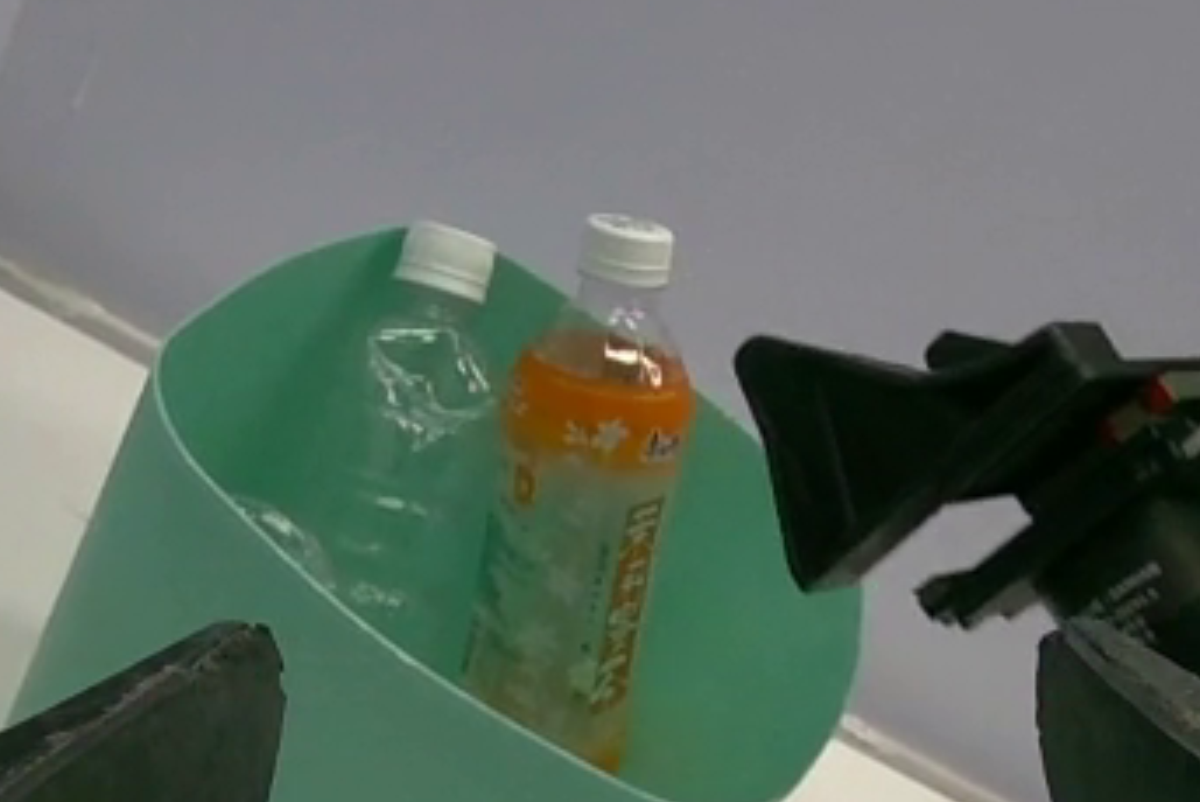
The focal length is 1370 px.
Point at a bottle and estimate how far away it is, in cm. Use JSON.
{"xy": [600, 408], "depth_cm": 43.7}
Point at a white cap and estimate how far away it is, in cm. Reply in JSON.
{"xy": [442, 257], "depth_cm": 44.7}
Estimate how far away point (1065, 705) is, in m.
0.142
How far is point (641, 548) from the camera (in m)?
0.468
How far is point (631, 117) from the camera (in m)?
0.705
